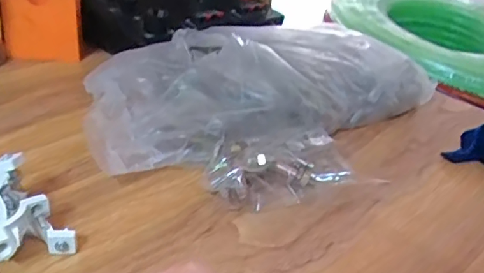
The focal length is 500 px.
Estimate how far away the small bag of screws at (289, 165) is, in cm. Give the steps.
Opposite edges: (206, 175), (350, 166)
True size ~ 14.5 cm
Size in the image = sqrt((350 - 206)**2 + (175 - 166)**2) = 144 px
Depth = focal length * true size / size in the image = 500 * 14.5 / 144 = 50.3 cm
